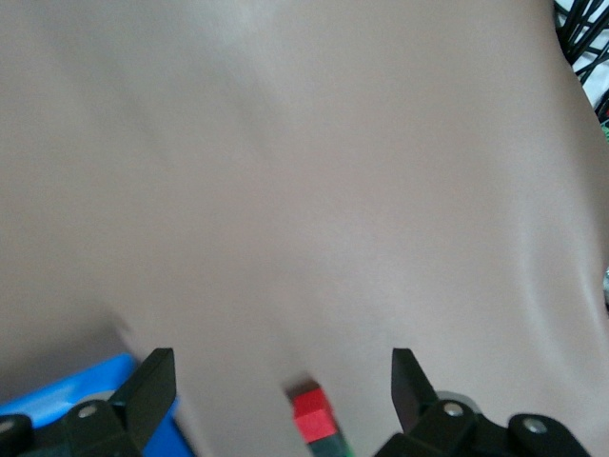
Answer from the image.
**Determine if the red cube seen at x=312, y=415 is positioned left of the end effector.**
No.

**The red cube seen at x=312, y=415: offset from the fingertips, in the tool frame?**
Right by 16 mm, then down by 148 mm, then forward by 208 mm.

